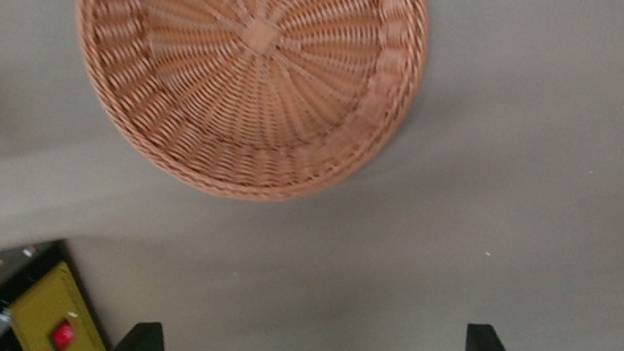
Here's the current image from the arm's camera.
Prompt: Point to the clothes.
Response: No clothes in view, so I can't say.

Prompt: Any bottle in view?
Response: No

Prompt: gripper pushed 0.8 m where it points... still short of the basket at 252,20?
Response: No

